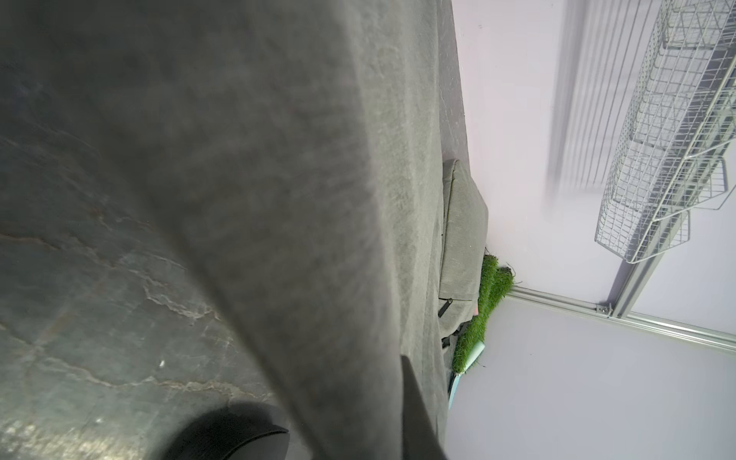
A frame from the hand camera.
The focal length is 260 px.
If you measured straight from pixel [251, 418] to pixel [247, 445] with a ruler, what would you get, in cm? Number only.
3.0

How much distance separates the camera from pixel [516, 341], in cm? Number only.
85.1

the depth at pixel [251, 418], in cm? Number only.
20.0

